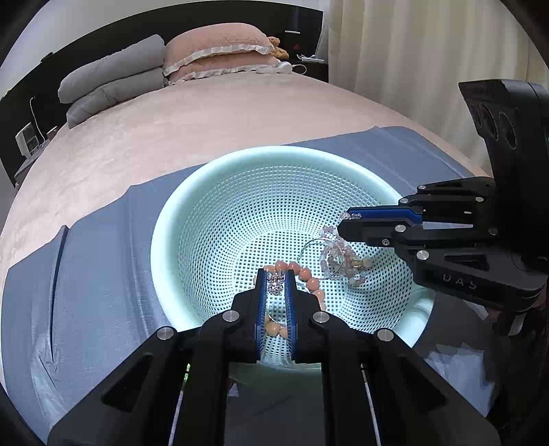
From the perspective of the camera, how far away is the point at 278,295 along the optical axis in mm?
179

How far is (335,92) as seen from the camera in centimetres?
71.0

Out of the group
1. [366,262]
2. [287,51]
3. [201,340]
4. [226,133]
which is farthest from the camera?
[287,51]

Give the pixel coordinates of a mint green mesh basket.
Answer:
[192,213]

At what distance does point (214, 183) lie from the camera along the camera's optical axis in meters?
0.180

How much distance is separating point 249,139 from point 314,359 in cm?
37.0

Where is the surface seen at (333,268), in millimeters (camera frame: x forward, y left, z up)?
(201, -58, -45)

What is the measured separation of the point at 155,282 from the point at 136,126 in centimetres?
56.3

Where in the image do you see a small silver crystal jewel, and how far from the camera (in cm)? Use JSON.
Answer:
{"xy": [275, 283], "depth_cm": 18.4}

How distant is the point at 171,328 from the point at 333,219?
0.198 meters

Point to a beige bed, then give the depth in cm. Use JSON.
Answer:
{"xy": [206, 120], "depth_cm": 44.0}

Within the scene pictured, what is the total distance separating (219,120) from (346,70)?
1286 mm

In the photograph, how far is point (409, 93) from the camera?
2.833ft

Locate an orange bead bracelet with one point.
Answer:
[311,280]

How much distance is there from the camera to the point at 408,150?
386 millimetres

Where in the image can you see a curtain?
(412,51)

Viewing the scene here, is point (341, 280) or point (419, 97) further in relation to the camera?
point (419, 97)

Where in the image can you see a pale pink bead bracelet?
(338,261)

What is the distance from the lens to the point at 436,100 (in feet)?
2.408

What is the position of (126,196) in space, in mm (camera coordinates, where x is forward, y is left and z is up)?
(251, 214, 39)

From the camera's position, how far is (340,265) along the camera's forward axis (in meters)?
0.202

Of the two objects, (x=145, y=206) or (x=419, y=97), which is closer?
(x=145, y=206)

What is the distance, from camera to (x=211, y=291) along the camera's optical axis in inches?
6.66
